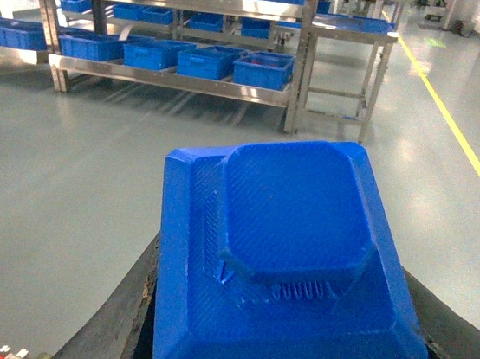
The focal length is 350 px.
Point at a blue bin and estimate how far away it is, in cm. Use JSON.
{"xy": [281, 267], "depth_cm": 5.9}
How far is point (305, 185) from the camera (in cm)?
6.6
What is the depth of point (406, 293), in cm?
6.7
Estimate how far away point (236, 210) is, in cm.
6.2
